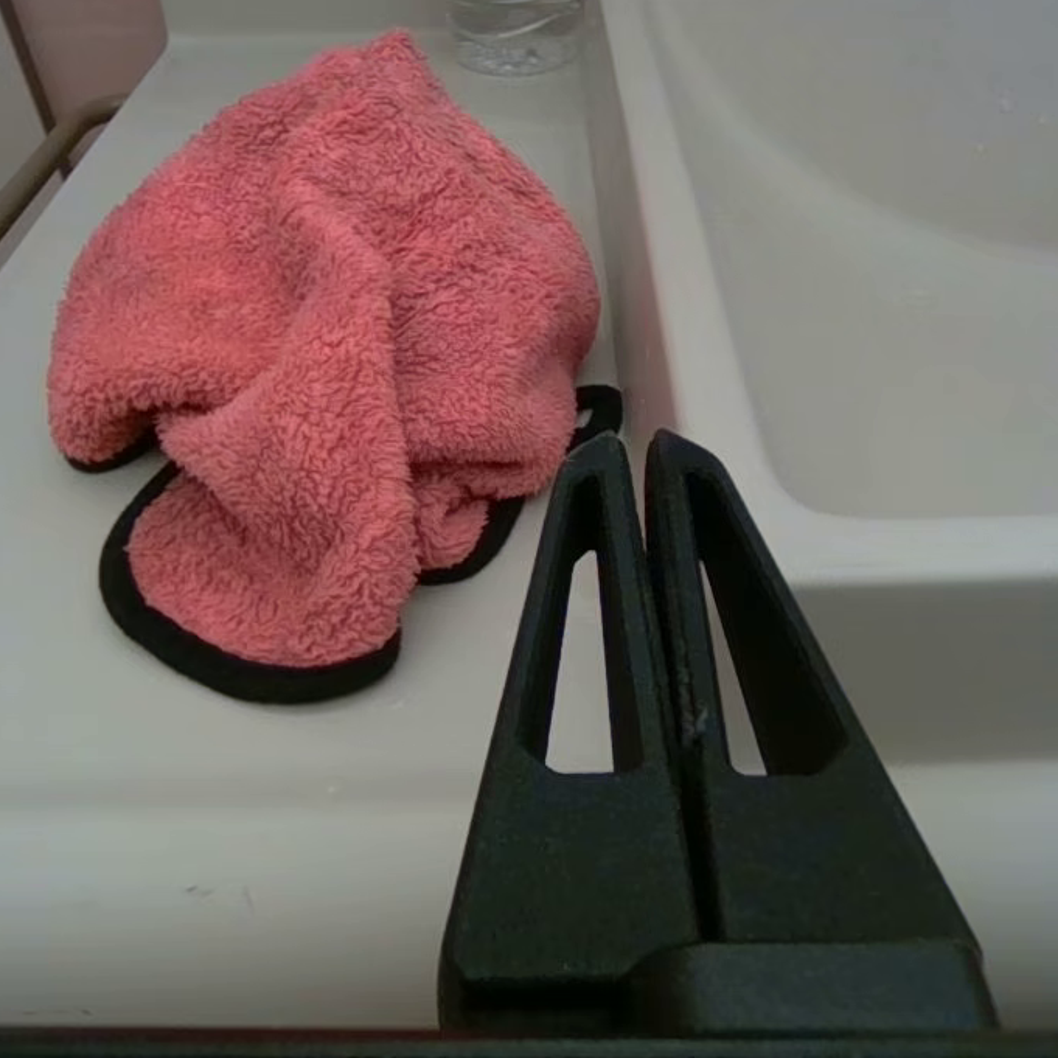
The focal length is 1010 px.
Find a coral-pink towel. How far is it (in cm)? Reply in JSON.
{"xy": [328, 317], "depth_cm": 21.4}
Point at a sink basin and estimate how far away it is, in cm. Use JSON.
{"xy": [976, 208], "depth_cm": 46.6}
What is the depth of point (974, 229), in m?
0.470
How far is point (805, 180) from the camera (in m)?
0.460
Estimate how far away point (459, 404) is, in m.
0.230
